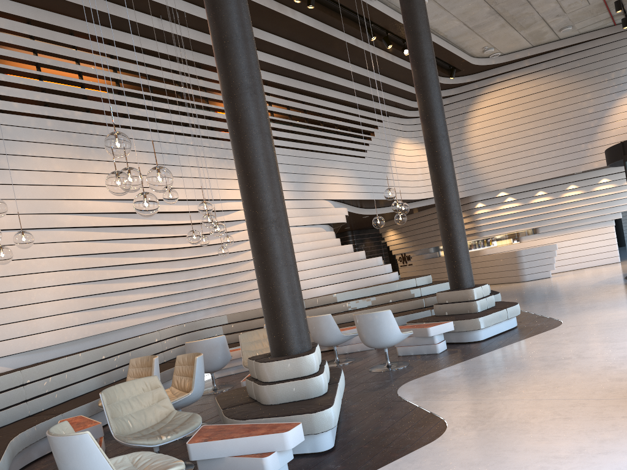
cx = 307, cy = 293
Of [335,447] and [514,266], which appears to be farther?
[514,266]

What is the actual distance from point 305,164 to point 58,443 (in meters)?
9.19

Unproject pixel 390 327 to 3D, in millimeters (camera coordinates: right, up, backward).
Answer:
(1030, -415, -6642)

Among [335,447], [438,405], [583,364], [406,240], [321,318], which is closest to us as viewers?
[335,447]

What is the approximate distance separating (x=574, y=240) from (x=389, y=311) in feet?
38.6

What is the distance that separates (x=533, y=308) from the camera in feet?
31.9

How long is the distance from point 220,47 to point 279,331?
248cm

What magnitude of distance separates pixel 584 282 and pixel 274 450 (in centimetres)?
1103

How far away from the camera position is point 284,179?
10.7m

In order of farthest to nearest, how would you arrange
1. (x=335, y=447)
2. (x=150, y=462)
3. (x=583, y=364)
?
(x=583, y=364) → (x=335, y=447) → (x=150, y=462)

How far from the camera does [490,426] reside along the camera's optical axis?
403 centimetres

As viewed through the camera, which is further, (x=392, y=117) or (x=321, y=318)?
(x=392, y=117)

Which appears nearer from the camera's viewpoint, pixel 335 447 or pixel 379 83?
pixel 335 447

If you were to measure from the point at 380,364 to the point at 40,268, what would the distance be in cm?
445

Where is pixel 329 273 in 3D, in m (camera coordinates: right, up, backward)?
(0.43, 0.37, -10.36)

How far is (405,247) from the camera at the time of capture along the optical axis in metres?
19.8

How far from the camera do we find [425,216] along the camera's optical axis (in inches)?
708

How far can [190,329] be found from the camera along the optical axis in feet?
31.1

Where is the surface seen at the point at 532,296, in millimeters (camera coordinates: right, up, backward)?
(4818, -67, -11551)

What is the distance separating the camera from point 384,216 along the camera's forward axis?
681 inches

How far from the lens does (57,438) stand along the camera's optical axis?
2969 mm

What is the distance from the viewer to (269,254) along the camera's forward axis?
463 centimetres

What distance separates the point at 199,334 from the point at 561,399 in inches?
258
